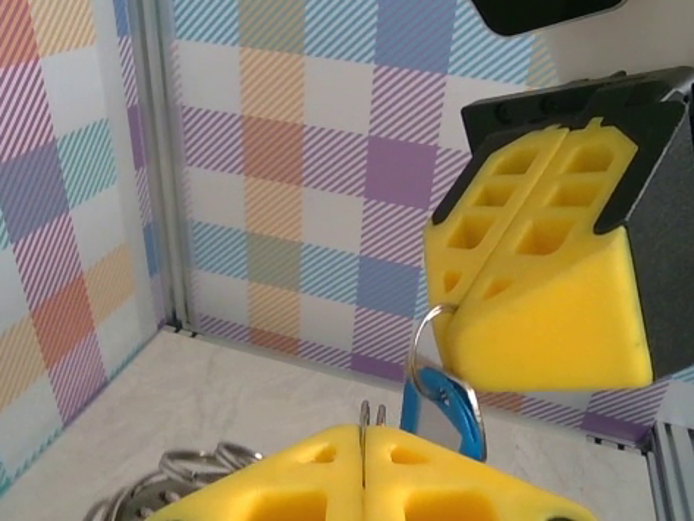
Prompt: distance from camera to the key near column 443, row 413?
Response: 11.4 cm

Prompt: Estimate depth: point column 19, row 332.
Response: 64.8 cm

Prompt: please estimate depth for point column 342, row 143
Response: 73.8 cm

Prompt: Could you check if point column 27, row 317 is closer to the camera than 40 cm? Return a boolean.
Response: false

